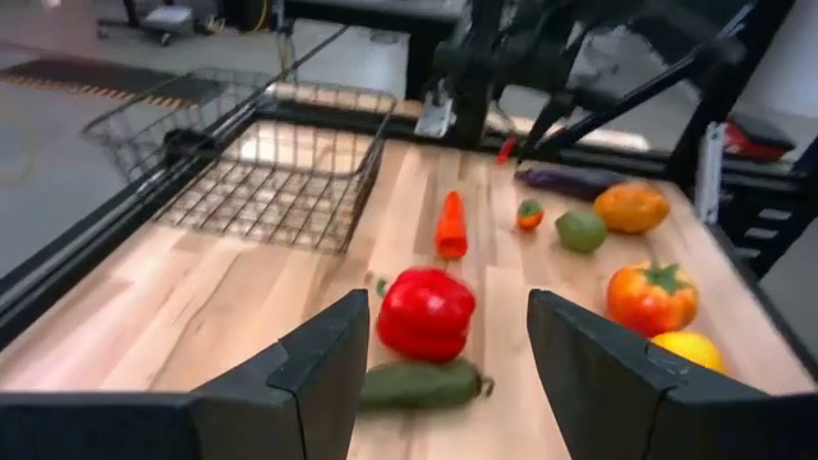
Suppose the arm on whichever side of the frame is closer handles the basket at (x=257, y=178). Is that the left-side arm?

yes

Scanning this photo from bottom to top, which do you reach first, the red pepper at (x=427, y=307) or the carrot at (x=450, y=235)?

the red pepper

Which of the red pepper at (x=427, y=307) or the carrot would a wiper moving upward from the image's bottom border reach sooner?

the red pepper

Taking min over x of the image's centre point and the basket at (x=257, y=178), which would be picked, the object or the centre?

the object

